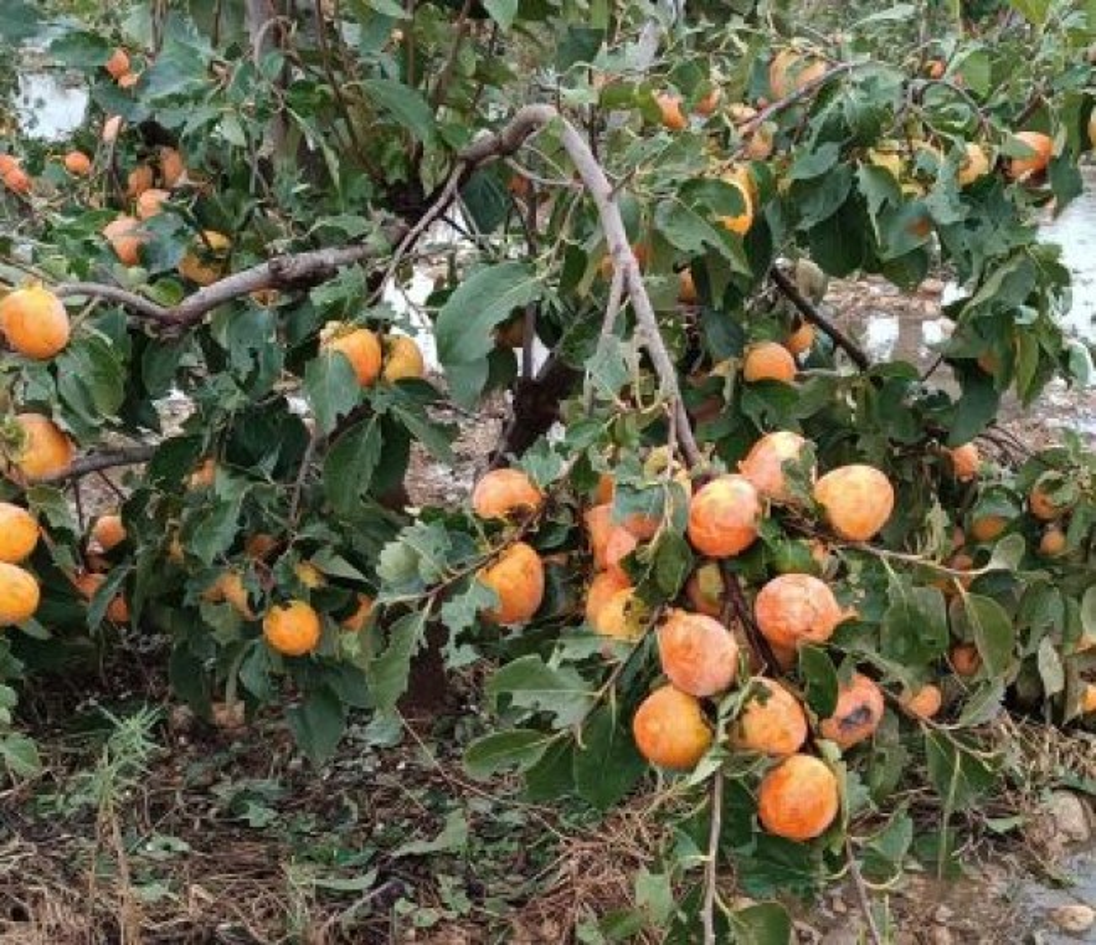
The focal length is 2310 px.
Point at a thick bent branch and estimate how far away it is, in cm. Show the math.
Position in the image: (612, 237)
Edge pixels: (525, 108), (700, 459)
Size in the image = sqrt((700 - 525)**2 + (459 - 108)**2) = 392 px
Real size ~ 29.9 cm
Distance = focal length * real size / size in the image = 2310 * 29.9 / 392 = 176.2 cm
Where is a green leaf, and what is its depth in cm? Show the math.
Position in the image: (542, 689)
Edge pixels: (493, 675), (592, 704)
Size in the image = sqrt((592 - 493)**2 + (704 - 675)**2) = 103 px
Real size ~ 7.1 cm
Distance = focal length * real size / size in the image = 2310 * 7.1 / 103 = 159.2 cm
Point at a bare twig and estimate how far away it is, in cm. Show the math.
Position in the image: (818, 318)
Edge pixels: (769, 270), (869, 367)
Size in the image = sqrt((869 - 769)**2 + (367 - 270)**2) = 139 px
Real size ~ 14.9 cm
Distance = focal length * real size / size in the image = 2310 * 14.9 / 139 = 247.6 cm
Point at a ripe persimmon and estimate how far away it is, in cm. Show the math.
Position in the image: (796, 611)
Edge pixels: (754, 610), (845, 615)
Size in the image = sqrt((845 - 754)**2 + (615 - 610)**2) = 91 px
Real size ~ 5.9 cm
Distance = focal length * real size / size in the image = 2310 * 5.9 / 91 = 149.8 cm
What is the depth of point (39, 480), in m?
1.95
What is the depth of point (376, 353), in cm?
202.1
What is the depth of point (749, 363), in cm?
223.6
